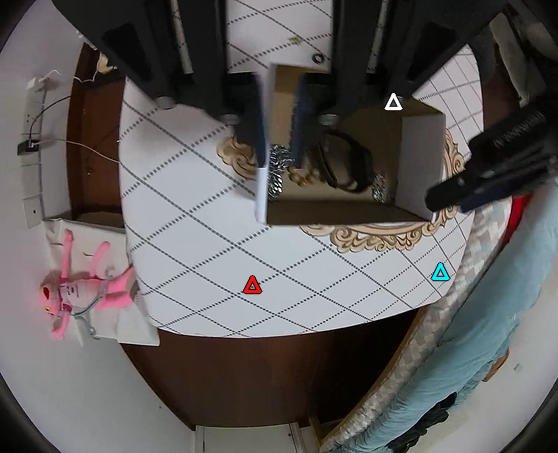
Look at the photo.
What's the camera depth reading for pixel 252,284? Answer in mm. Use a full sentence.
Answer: Pixel 252,284 sits 248 mm from the camera.
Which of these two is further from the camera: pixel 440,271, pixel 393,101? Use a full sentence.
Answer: Of pixel 440,271 and pixel 393,101, the one farther from the camera is pixel 440,271.
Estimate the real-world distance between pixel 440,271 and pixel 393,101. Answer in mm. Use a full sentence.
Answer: Pixel 393,101 lies at a distance from pixel 440,271 of about 391 mm.
